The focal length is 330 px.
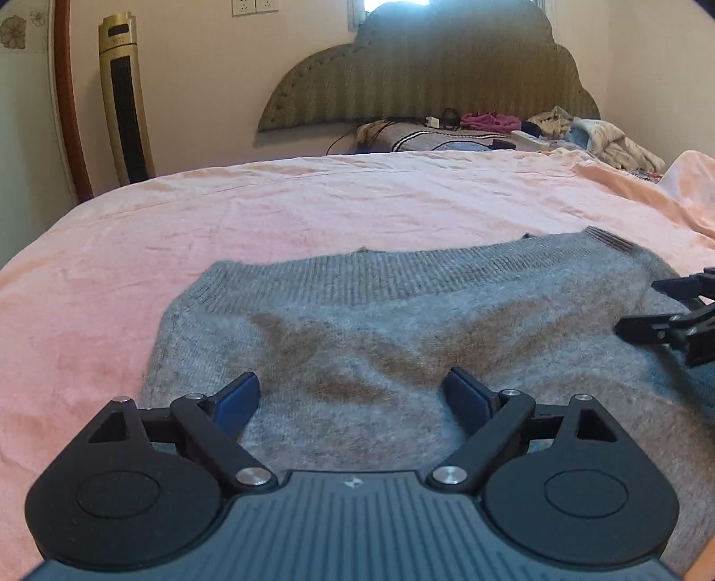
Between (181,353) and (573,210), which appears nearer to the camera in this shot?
(181,353)

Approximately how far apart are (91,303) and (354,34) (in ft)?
4.233

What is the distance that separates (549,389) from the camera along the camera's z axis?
129 mm

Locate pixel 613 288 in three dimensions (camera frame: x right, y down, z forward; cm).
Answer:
(19.2, -0.6, 18.9)

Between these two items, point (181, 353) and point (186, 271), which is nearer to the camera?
point (181, 353)

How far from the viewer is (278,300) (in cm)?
20.1

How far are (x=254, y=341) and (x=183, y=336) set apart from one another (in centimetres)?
3.9

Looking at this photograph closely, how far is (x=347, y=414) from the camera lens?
0.416 feet

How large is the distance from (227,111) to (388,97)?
2.030 ft

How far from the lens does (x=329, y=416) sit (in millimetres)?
126

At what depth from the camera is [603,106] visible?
1.461 m

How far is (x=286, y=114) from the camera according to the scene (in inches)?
42.35

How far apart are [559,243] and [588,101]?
2.027 metres

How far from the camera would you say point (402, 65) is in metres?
1.080

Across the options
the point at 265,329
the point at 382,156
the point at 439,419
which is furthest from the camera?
the point at 382,156

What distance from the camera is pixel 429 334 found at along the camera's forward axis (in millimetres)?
156

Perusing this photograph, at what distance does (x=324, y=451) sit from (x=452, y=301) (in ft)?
0.381

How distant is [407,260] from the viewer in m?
0.235

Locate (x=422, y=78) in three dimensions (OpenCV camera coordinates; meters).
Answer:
(0.291, -0.889, 1.132)

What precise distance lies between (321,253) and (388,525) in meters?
0.236

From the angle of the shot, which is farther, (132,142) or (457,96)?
(457,96)

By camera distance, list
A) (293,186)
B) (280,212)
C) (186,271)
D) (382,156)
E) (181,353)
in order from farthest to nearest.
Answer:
1. (382,156)
2. (293,186)
3. (280,212)
4. (186,271)
5. (181,353)

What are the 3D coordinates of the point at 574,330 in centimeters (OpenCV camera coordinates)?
(12.6, 1.9, 15.8)
